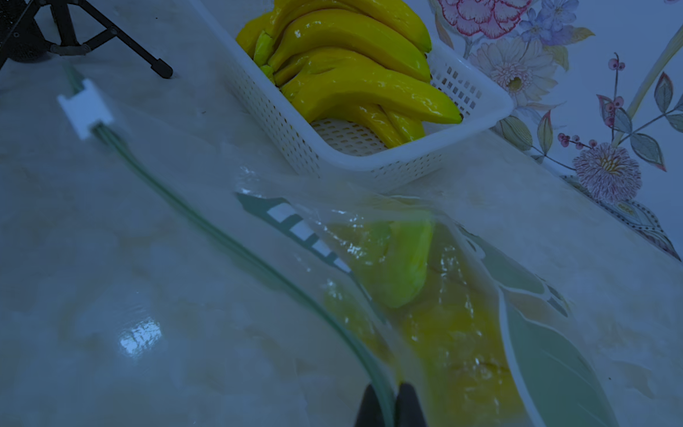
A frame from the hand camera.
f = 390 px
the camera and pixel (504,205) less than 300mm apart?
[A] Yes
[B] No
B
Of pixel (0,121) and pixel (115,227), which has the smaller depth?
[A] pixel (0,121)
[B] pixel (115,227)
B
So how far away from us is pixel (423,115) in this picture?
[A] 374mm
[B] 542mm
A
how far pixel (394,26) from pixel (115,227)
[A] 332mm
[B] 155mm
A
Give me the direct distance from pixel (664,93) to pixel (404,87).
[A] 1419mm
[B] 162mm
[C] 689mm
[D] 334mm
D
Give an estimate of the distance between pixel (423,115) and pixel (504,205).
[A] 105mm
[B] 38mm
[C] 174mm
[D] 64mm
C
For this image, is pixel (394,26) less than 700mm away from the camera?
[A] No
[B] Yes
B
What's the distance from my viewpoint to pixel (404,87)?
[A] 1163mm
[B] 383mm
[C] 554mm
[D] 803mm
B
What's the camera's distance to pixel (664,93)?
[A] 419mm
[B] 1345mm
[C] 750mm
A
